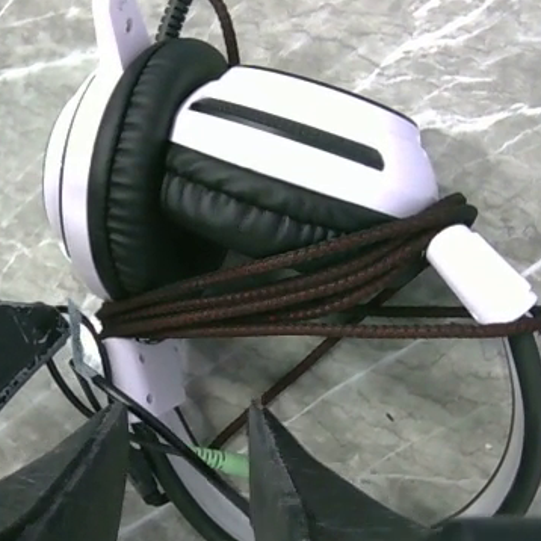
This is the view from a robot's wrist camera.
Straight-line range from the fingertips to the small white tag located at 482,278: 97 mm.
